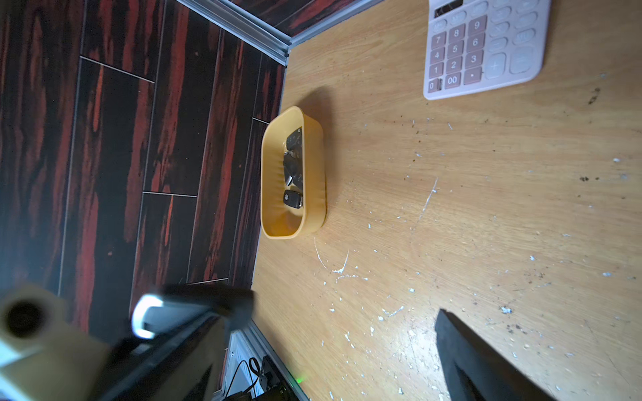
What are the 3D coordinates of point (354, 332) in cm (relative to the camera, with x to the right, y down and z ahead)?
(4.9, 20.8, 37.3)

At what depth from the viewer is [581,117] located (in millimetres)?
204

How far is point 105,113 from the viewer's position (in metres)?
0.45

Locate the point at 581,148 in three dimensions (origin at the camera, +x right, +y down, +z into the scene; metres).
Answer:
(0.232, -0.042, 0.202)

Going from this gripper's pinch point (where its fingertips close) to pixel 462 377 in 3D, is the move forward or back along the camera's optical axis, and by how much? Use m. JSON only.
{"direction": "back", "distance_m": 0.017}

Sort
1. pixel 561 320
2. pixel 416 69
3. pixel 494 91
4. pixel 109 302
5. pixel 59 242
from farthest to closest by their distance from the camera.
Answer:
pixel 109 302 → pixel 59 242 → pixel 416 69 → pixel 494 91 → pixel 561 320

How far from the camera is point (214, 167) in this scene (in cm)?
59.9

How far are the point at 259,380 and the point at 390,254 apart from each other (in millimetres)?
447

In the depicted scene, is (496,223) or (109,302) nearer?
(496,223)

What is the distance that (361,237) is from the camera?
37.8 cm

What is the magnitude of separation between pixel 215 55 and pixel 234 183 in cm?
30.6

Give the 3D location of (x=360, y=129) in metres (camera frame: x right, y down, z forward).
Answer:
(0.063, -0.115, 0.397)

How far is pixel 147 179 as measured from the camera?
511 millimetres

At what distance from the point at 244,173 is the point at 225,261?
9.98 inches

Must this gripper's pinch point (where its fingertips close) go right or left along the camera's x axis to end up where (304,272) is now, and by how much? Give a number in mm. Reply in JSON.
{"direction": "left", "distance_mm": 44}

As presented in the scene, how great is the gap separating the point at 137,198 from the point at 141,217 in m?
0.04

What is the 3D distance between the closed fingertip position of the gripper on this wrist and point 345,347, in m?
0.35

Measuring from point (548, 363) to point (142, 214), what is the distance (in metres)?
0.71

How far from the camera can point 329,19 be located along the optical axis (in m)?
0.48

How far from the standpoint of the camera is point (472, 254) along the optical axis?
25.9cm

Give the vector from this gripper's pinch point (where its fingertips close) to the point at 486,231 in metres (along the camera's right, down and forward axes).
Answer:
(0.180, -0.016, 0.156)

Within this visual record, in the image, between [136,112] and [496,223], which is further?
[136,112]

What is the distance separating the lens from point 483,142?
260 mm

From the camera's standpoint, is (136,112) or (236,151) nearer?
(136,112)

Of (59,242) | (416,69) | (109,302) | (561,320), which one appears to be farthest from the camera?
(109,302)

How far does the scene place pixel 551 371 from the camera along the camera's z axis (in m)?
0.21

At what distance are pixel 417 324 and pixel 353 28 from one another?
1.594 ft
